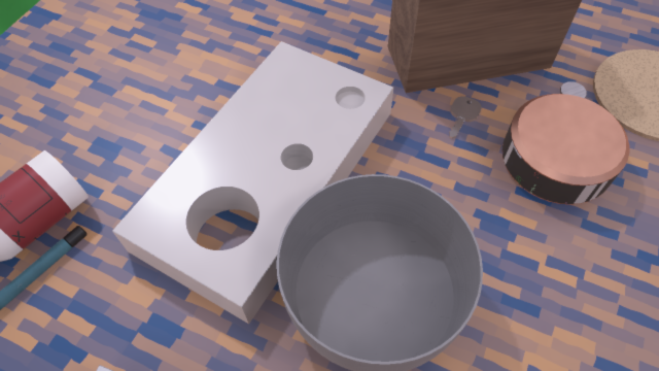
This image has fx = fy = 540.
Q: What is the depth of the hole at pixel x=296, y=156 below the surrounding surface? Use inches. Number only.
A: 0.6
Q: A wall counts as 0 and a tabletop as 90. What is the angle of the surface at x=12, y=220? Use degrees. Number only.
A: 42
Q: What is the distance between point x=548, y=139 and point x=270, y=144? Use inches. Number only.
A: 8.0
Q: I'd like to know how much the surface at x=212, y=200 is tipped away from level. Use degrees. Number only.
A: 90
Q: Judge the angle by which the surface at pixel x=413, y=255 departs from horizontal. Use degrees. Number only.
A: 0
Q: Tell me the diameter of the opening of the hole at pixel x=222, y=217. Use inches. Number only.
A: 2.0
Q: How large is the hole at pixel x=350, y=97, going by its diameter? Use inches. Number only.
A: 0.9
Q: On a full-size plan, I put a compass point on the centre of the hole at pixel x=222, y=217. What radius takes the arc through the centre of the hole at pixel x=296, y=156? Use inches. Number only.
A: 2.7
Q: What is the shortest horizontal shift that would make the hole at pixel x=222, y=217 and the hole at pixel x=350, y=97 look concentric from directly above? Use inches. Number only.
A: 5.5
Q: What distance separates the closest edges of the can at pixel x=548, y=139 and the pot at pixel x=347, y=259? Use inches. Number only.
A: 3.2
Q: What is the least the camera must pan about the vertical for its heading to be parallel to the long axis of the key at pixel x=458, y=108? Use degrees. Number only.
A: 30
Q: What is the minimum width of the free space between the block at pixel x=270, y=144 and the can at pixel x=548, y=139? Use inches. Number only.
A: 3.7
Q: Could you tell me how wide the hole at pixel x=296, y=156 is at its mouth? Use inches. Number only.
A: 0.9
